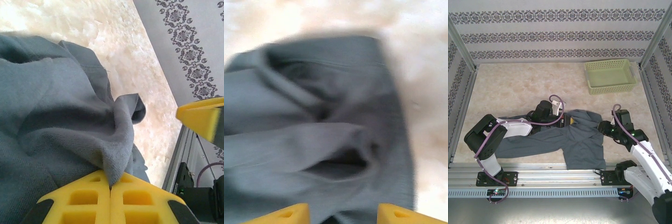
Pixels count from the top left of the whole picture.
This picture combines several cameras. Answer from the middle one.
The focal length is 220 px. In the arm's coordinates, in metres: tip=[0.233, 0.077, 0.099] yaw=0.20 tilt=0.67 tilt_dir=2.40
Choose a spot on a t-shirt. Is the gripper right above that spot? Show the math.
T-shirt: pixel (276, 107)
Going straight down, the gripper lands at: (388, 184)
Offset right in the image ≈ -0.080 m
Offset up in the image ≈ 0.061 m
Image right, in the arm's axes = (cos(yaw), sin(yaw)) = (cos(0.20), sin(0.20)) = (0.980, 0.199)
Image up, in the arm's axes = (-sin(yaw), cos(yaw)) = (-0.199, 0.980)
Move = offset right × image right + offset up × image up = -0.080 × (0.980, 0.199) + 0.061 × (-0.199, 0.980) = (-0.091, 0.044) m
Target = tip + move = (0.233, 0.077) + (-0.091, 0.044) = (0.142, 0.121) m
Distance to move = √((-0.091)² + 0.044²) = 0.101 m
Lined up (within 0.02 m)? 0.101 ≥ 0.02, so no
